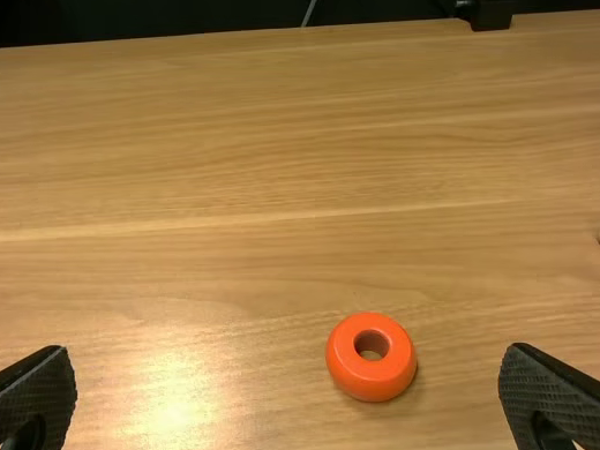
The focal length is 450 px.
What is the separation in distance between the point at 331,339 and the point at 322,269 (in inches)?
2.48

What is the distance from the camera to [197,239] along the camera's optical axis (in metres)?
0.30

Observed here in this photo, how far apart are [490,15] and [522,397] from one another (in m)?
0.57

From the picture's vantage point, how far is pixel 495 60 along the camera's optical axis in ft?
1.59

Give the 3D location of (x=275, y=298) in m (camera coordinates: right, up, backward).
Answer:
(-0.015, -0.042, -0.263)

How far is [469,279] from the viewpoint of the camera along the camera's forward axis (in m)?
0.27

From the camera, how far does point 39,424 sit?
69 millimetres

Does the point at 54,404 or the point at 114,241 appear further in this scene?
the point at 114,241

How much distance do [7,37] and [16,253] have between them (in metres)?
0.47

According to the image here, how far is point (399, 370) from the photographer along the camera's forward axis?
208mm

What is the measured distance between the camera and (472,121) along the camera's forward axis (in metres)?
0.40

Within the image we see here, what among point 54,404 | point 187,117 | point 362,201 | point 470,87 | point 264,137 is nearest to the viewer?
point 54,404

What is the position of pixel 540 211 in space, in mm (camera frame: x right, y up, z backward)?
(164, 9, -312)

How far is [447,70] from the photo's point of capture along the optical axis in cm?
47.0

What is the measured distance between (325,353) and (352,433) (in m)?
0.04

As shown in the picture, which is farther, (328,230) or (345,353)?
(328,230)

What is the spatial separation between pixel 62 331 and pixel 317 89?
0.32 metres

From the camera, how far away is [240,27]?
63.4cm

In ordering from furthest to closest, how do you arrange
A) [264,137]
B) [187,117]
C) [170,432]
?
[187,117]
[264,137]
[170,432]

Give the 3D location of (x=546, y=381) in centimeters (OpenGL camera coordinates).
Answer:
(3.8, -2.4, -7.2)

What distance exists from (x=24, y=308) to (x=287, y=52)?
0.39m

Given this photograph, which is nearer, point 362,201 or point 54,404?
point 54,404

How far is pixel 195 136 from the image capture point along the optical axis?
0.39 meters
